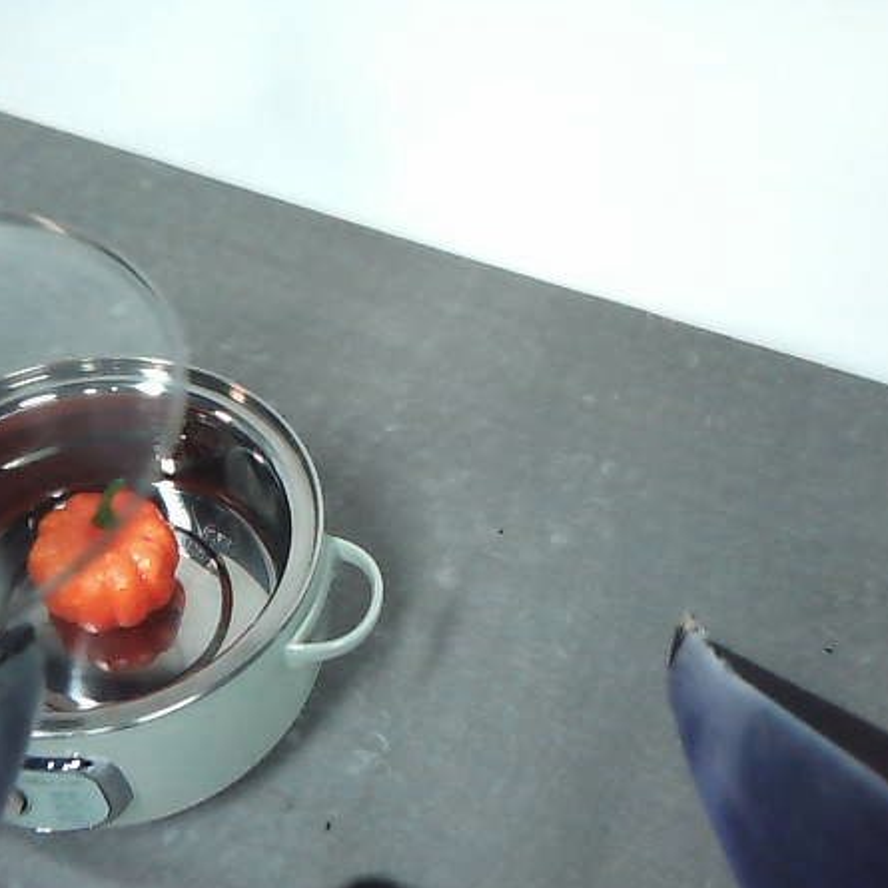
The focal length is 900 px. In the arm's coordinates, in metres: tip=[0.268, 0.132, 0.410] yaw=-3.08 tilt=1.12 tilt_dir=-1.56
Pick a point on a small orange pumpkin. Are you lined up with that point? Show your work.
Small orange pumpkin: at (104, 561)
Where the gripper would land, going straight down: below the picture
Offset right in the picture ≈ -0.105 m
Offset up in the picture ≈ 0.217 m
Picture right, in the arm's axes = (cos(yaw), sin(yaw)) = (cos(-3.08), sin(-3.08)) = (-0.998, -0.062)
Picture up, in the arm's axes = (-sin(yaw), cos(yaw)) = (0.062, -0.998)
Move = offset right · picture right + offset up · picture up = -0.105 · (-0.998, -0.062) + 0.217 · (0.062, -0.998) = (0.118, -0.210) m
Target = tip + move = (0.268, 0.132) + (0.118, -0.210) = (0.386, -0.078) m
Length of the move = √(0.118² + (-0.210)²) = 0.241 m
Lined up (within 0.02 m)? 0.241 ≥ 0.02, so no
